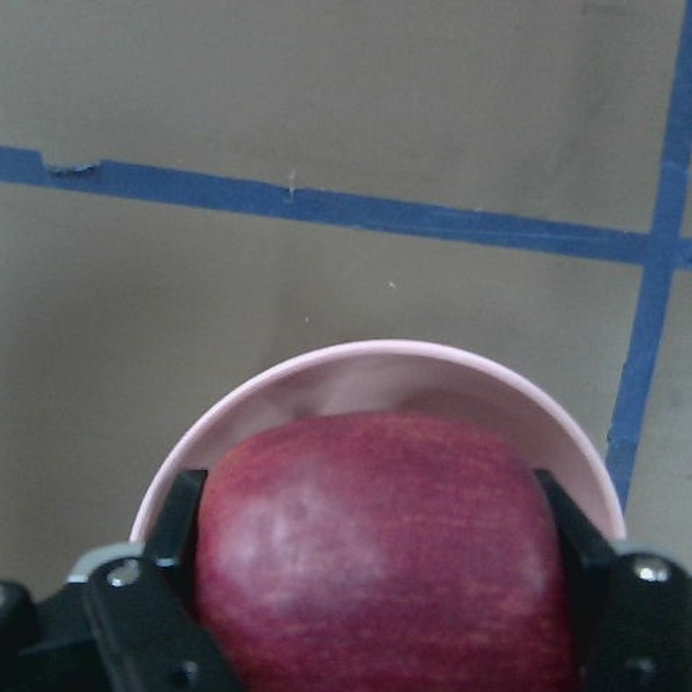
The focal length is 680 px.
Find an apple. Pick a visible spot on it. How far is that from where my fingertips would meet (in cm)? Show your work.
Where the fingertips would meet: at (361, 507), depth ≈ 15.9 cm
Apple: at (379, 555), depth ≈ 11.1 cm
Forward = object depth - fingertip depth = 11.1 - 15.9 = -4.8 cm
Right of the fingertips ≈ 0.0 cm
Down from the fingertips ≈ -0.4 cm
Straight-line distance = √(forward² + right² + down²) = √((-4.8)² + 0.0² + (-0.4)²) = 4.8 cm
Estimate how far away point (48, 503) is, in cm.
20.6
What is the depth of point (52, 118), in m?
0.19
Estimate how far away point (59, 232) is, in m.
0.20
